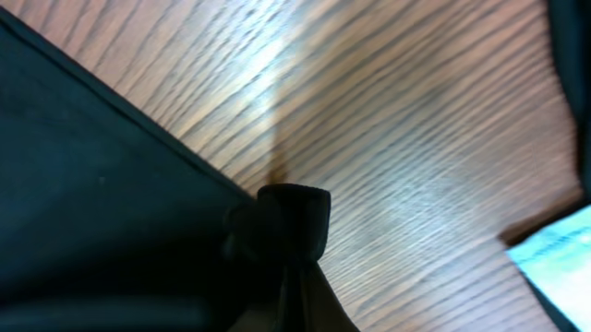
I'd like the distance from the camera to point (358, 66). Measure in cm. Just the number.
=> 14.7
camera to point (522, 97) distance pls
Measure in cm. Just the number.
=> 14.6
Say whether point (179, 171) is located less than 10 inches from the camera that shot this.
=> yes
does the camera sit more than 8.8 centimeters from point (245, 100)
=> yes
